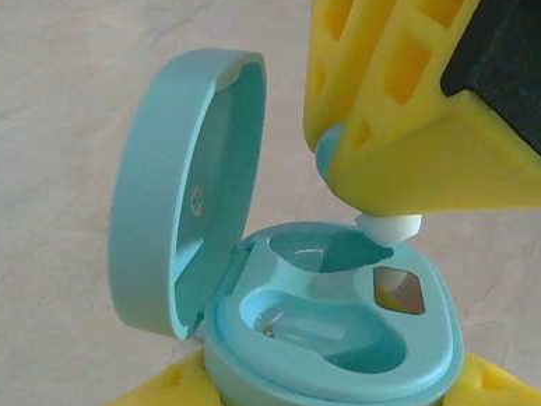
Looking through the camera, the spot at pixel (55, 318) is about 33.7 cm away.
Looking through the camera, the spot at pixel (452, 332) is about 8.2 cm away.
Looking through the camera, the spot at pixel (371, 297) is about 8.7 cm away.
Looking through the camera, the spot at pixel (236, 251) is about 10.2 cm away.
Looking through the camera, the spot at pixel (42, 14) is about 60.6 cm away.
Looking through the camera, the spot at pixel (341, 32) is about 10.3 cm away.
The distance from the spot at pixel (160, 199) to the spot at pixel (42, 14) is 62.3 cm.
